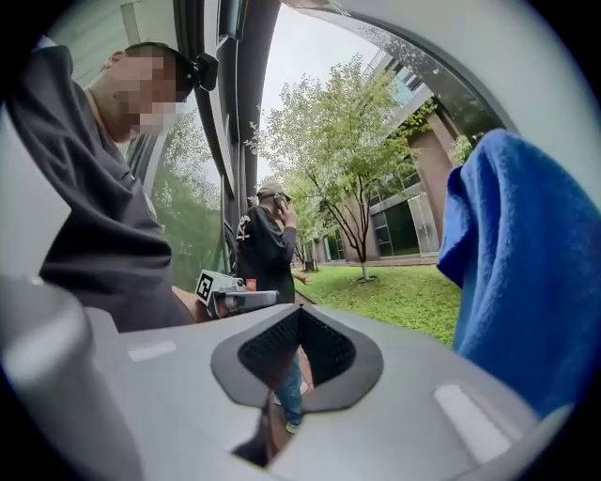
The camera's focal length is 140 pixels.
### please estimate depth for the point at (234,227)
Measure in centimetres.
It's roughly 261.1 centimetres from the lens.

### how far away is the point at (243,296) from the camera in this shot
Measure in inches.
About 9.4 inches.

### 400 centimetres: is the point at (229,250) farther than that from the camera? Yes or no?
No.

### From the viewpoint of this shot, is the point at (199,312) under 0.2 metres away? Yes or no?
No.

